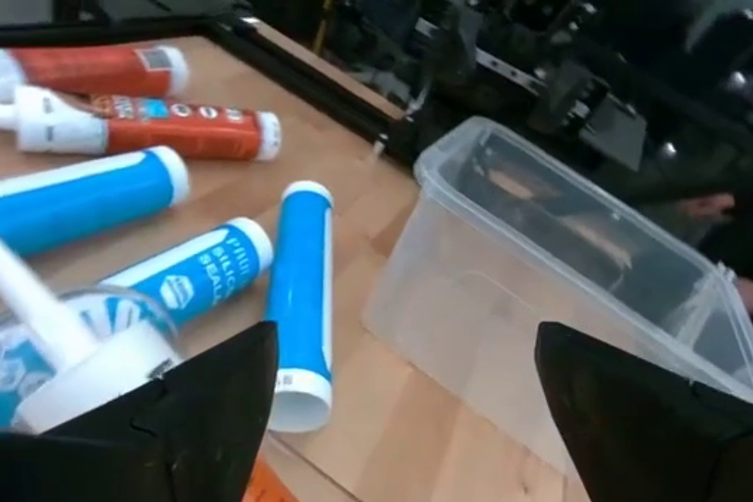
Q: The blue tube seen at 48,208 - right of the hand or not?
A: No.
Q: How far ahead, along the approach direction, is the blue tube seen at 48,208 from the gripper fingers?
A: The blue tube seen at 48,208: 18.6 cm.
